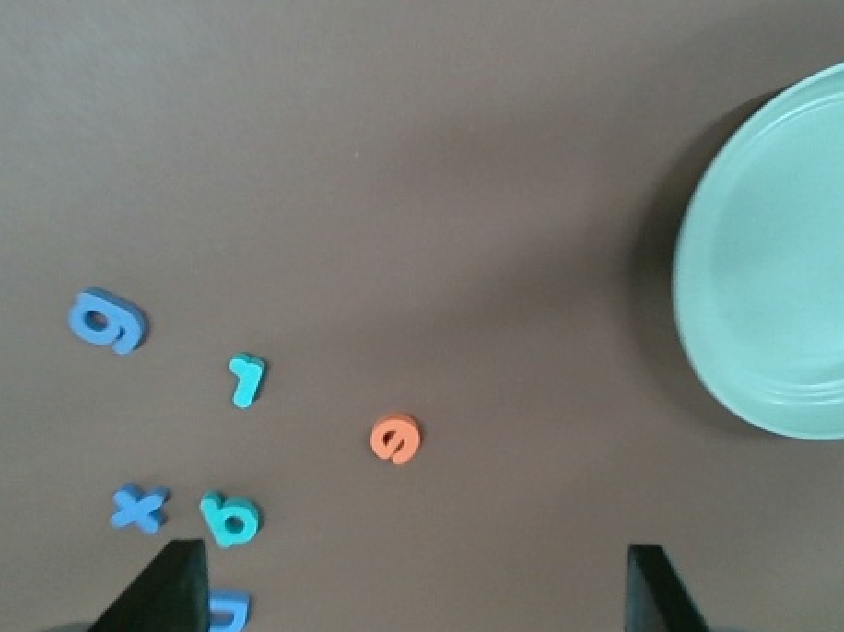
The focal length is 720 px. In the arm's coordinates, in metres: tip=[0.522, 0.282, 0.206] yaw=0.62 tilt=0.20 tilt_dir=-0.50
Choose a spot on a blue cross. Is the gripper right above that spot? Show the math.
Blue cross: pixel (140, 509)
Spot straight below the gripper: (407, 300)
Error right in the image ≈ -0.147 m
Error up in the image ≈ -0.109 m
Image right, in the arm's axes = (cos(yaw), sin(yaw)) = (cos(0.62), sin(0.62)) = (0.814, 0.581)
Image up, in the arm's axes = (-sin(yaw), cos(yaw)) = (-0.581, 0.814)
Move = error right × image right + error up × image up = -0.147 × (0.814, 0.581) + (-0.109) × (-0.581, 0.814) = (-0.056, -0.174) m
Goal = tip + move = (0.522, 0.282) + (-0.056, -0.174) = (0.466, 0.108) m
Length of the move = √((-0.056)² + (-0.174)²) = 0.183 m
Lined up (within 0.02 m)? 0.183 ≥ 0.02, so no
